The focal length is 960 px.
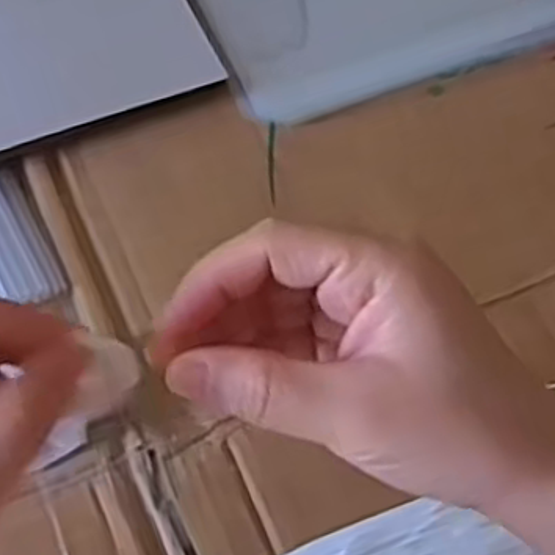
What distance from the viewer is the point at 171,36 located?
528 millimetres

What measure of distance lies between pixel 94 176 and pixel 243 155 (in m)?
0.076

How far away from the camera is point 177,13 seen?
0.533m

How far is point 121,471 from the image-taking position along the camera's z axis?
1.373ft

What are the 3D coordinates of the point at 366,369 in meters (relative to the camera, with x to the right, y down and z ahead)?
(0.023, 0.024, 0.248)

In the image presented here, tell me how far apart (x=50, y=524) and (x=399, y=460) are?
0.681ft

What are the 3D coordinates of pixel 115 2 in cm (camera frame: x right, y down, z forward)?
(-8.9, -15.3, 54.3)

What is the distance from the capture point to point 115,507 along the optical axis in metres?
0.411

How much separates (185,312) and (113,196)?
24.5cm

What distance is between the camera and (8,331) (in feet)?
0.797

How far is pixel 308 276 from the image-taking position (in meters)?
0.255

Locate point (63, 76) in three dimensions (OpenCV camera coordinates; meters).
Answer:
(-0.113, -0.108, 0.524)

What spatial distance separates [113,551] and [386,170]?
22.9 cm

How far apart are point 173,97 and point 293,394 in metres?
0.302

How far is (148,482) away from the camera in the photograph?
1.365 ft

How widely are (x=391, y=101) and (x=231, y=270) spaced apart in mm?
295

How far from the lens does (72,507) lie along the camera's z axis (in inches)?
16.19

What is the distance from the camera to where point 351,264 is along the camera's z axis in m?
0.251
